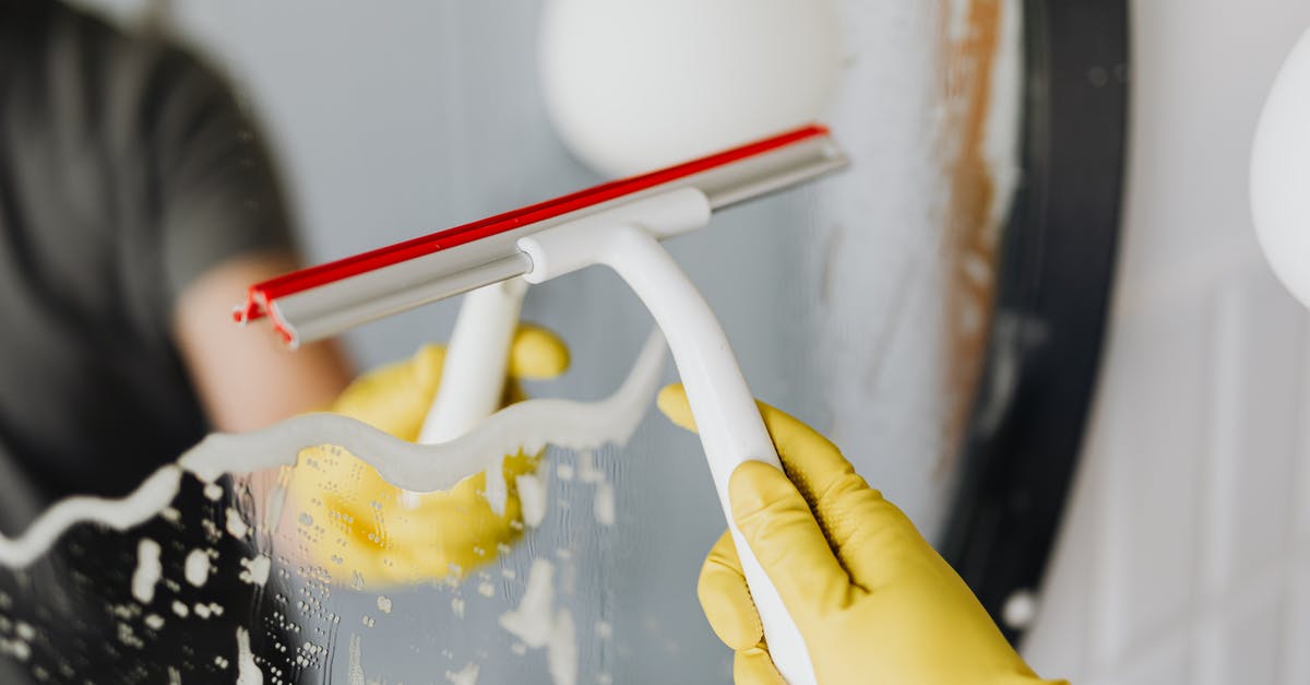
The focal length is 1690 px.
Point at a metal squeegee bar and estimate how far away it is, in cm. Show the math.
Location: (500, 235)
Edge pixels: (238, 319), (831, 141)
Size in pixels = √((831 - 238)² + (319 - 141)²) = 619 px
Actual size ≈ 23.5 cm
Depth = focal length × actual size / size in pixels = 1690 × 23.5 / 619 = 64.2 cm
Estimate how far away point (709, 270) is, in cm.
83.2
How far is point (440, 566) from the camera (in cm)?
71.2
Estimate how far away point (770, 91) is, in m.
0.79
